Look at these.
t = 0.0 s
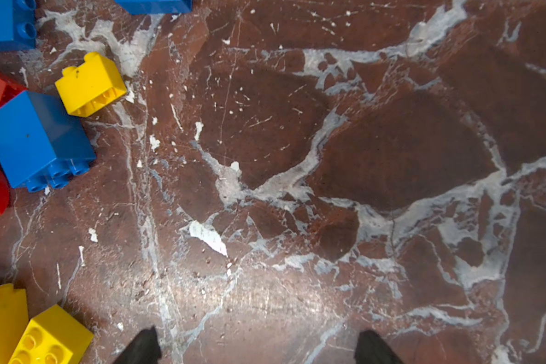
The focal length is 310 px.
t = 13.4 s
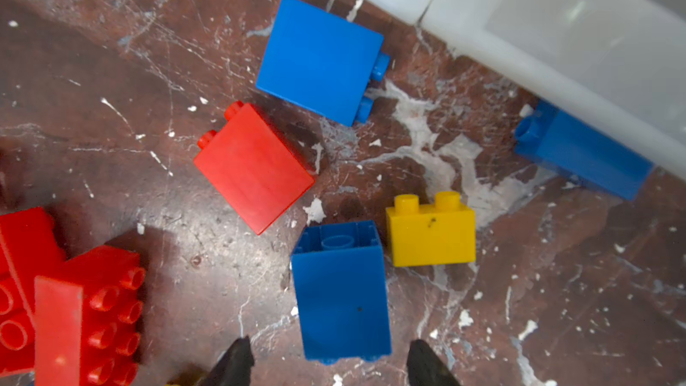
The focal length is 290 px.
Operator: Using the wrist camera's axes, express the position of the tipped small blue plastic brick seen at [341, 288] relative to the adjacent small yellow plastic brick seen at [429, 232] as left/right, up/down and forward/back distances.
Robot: 35 millimetres to the left, 16 millimetres down and 11 millimetres back.
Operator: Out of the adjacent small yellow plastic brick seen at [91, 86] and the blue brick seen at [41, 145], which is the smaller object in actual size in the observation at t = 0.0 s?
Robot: The adjacent small yellow plastic brick.
